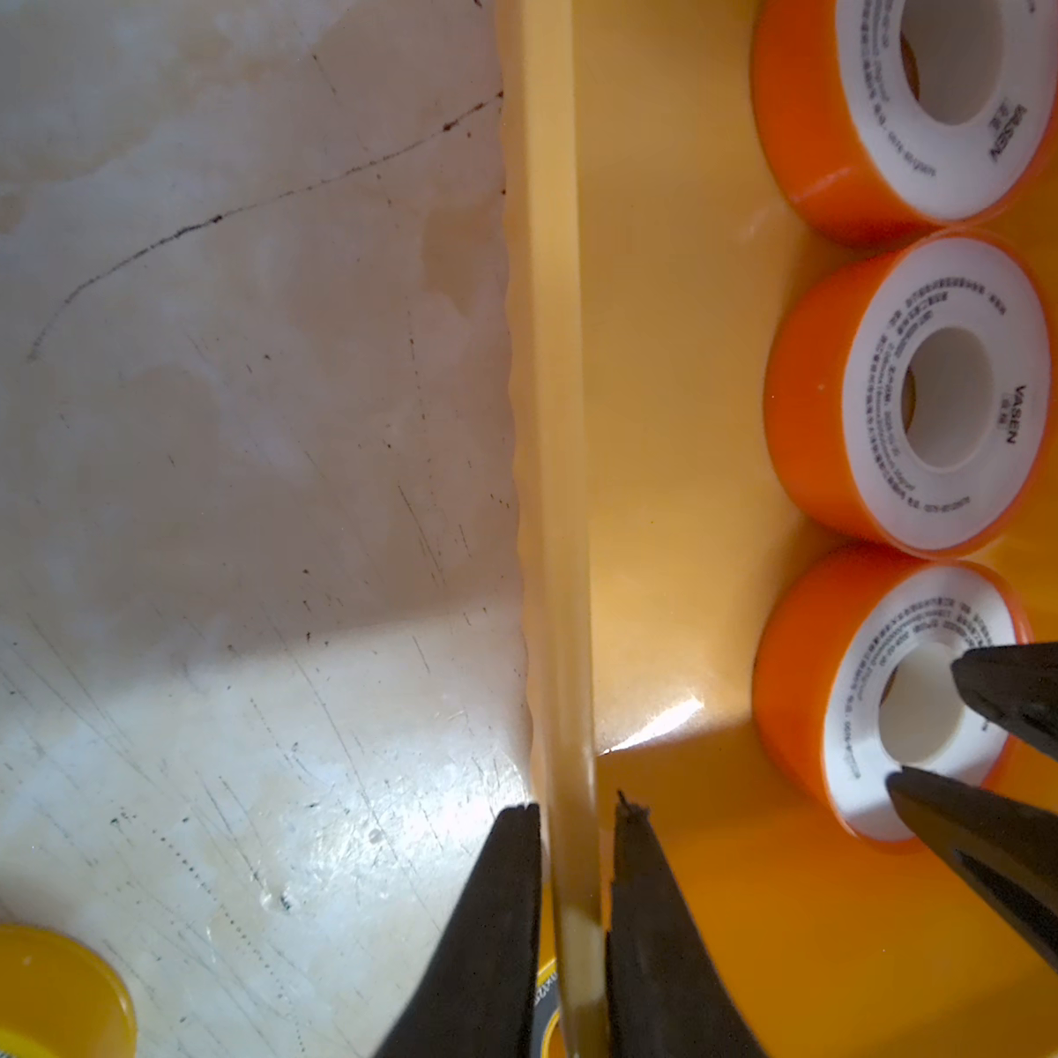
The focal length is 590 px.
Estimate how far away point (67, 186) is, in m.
0.10
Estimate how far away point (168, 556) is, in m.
0.11
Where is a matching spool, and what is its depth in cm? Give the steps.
Pixel: (859, 711)
Edges: (852, 832), (913, 557)
Span in the image = √((913 - 852)² + (832 - 557)²) = 282 px
Actual span ≈ 6.9 cm
Distance = focal length · actual span / span in the image = 590 · 6.9 / 282 = 14.4 cm
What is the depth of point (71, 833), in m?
0.11
